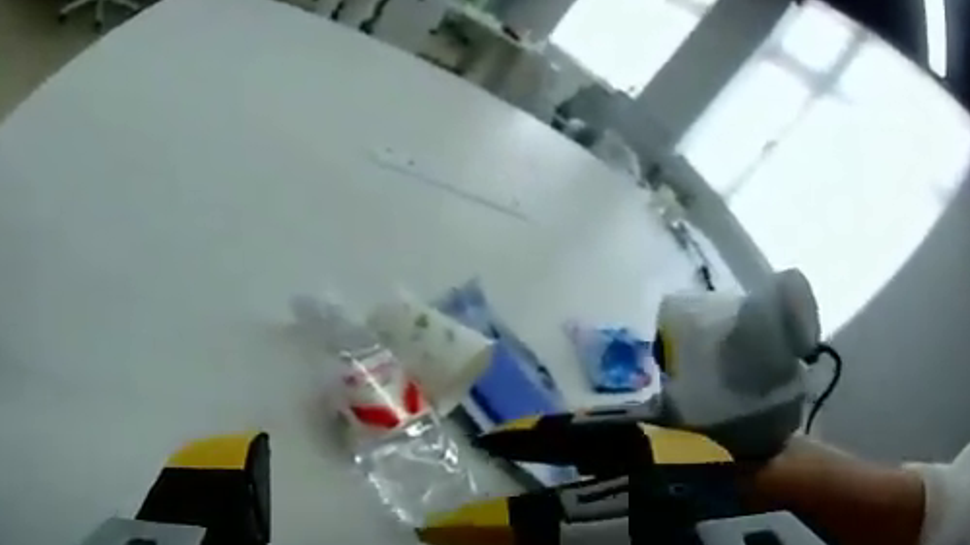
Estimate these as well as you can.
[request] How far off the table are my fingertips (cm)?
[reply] 15.0
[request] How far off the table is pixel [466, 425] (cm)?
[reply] 0.0
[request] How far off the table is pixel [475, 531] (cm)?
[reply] 10.3
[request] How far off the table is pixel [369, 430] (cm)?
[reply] 4.2
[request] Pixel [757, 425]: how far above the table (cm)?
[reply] 20.9
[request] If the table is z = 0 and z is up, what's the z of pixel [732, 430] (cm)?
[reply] 20.0
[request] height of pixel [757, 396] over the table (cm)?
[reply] 21.6
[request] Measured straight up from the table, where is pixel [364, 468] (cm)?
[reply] 0.0
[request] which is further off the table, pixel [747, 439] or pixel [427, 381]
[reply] pixel [747, 439]
